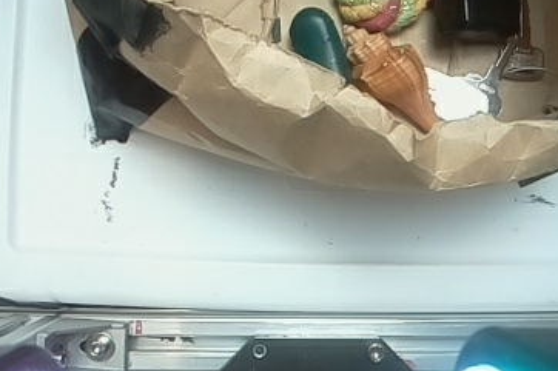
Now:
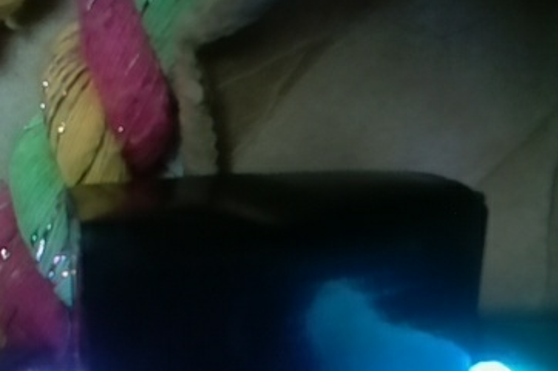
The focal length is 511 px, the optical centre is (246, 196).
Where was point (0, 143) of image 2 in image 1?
out of view
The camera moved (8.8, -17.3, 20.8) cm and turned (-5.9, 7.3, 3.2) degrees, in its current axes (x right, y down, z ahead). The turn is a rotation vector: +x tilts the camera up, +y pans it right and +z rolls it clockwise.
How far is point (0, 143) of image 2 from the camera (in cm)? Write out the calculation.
Match in image 1: out of view, so can't triangulate
Estimated depth ≈ 6.9 cm
